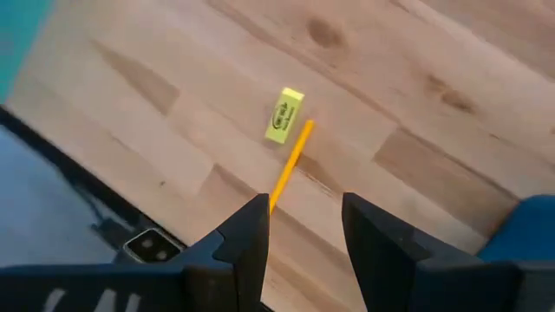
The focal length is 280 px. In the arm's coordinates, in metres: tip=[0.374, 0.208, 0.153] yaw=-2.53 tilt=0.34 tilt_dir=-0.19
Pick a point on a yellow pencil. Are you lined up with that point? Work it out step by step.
Yellow pencil: pixel (289, 165)
Spot straight below the gripper: (335, 157)
Error right in the picture ≈ -0.042 m
Error up in the picture ≈ -0.008 m
Picture right, in the arm's axes = (cos(yaw), sin(yaw)) = (cos(-2.53), sin(-2.53)) = (-0.819, -0.574)
Picture up, in the arm's axes = (-sin(yaw), cos(yaw)) = (0.574, -0.819)
Move = error right × picture right + error up × picture up = -0.042 × (-0.819, -0.574) + (-0.008) × (0.574, -0.819) = (0.030, 0.031) m
Goal = tip + move = (0.374, 0.208) + (0.030, 0.031) = (0.404, 0.239) m
Distance to move = √(0.030² + 0.031²) = 0.043 m
Lined up (within 0.02 m)? 0.043 ≥ 0.02, so no
